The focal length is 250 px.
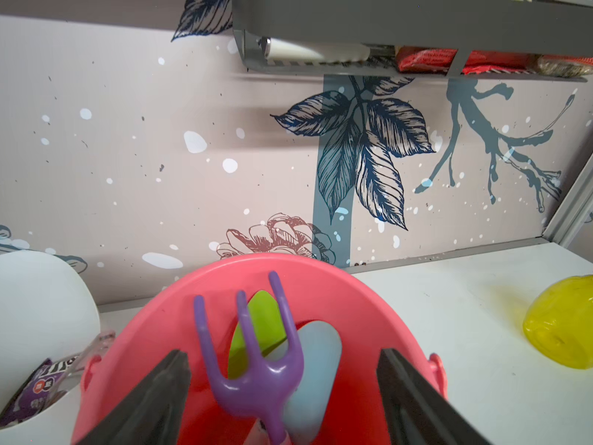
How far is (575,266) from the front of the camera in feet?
1.871

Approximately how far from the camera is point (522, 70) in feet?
0.926

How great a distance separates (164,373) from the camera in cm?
7.9

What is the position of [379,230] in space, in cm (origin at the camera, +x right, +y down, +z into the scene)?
(17.9, 1.5, 55.3)

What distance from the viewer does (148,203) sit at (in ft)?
1.261

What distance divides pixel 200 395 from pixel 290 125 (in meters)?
0.351

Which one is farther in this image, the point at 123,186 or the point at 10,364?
the point at 123,186

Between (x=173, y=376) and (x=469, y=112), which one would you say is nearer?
(x=173, y=376)

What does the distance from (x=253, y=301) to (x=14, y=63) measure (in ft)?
1.213

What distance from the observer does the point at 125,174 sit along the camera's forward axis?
1.165 ft

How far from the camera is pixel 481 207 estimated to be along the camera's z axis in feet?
2.021

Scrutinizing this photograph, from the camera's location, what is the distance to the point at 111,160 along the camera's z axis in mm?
342

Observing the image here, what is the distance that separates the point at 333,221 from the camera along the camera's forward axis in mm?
508

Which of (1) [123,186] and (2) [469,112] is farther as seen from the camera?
(2) [469,112]

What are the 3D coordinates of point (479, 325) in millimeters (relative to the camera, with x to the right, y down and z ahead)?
(297, 156, 425)

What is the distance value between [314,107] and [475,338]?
0.419 metres

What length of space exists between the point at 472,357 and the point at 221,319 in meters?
0.365
